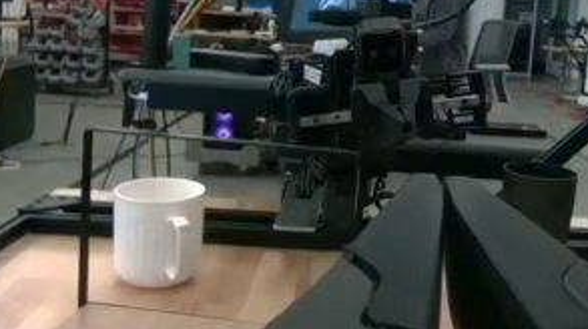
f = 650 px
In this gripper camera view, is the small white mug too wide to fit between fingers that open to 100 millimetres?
No.
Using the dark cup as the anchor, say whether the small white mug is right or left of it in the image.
left
